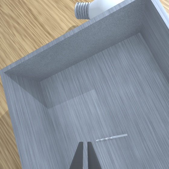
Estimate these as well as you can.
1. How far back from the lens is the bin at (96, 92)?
It's 231 millimeters away.
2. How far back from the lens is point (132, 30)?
It's 210 millimeters away.
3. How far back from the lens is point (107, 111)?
It's 222 millimeters away.
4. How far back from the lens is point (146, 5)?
It's 158 millimeters away.
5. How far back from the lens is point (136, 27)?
It's 205 millimeters away.
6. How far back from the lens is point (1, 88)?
It's 295 millimeters away.
